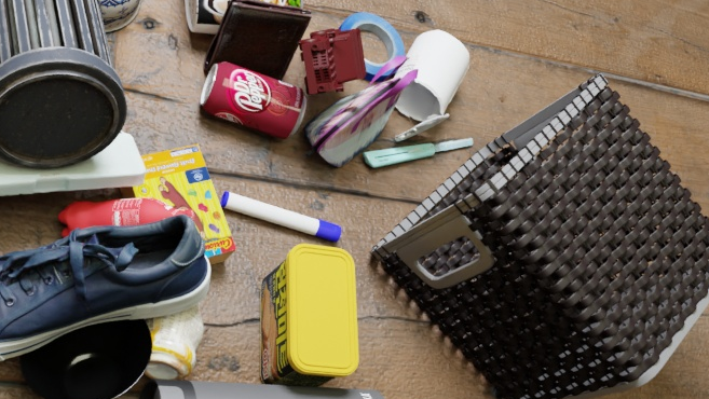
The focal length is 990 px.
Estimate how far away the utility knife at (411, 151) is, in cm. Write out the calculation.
Opposite edges: (364, 160), (473, 144)
True span across the view ≈ 13.8 cm
Span in pixels = √((473 - 364)² + (160 - 144)²) = 110 px
Distance from the camera = focal length × true span / span in pixels = 990 × 13.8 / 110 = 124.2 cm
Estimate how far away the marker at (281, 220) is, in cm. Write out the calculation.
Opposite edges: (220, 197), (340, 235)
True span across the view ≈ 14.3 cm
Span in pixels = √((340 - 220)² + (235 - 197)²) = 126 px
Distance from the camera = focal length × true span / span in pixels = 990 × 14.3 / 126 = 112.4 cm
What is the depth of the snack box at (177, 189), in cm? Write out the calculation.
Opposite edges: (167, 150), (212, 263)
True span across the view ≈ 13.2 cm
Span in pixels = √((212 - 167)² + (263 - 150)²) = 122 px
Distance from the camera = focal length × true span / span in pixels = 990 × 13.2 / 122 = 107.1 cm
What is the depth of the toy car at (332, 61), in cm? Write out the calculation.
Opposite edges: (328, 29), (337, 92)
True span across the view ≈ 7.4 cm
Span in pixels = √((337 - 328)² + (92 - 29)²) = 64 px
Distance from the camera = focal length × true span / span in pixels = 990 × 7.4 / 64 = 114.5 cm
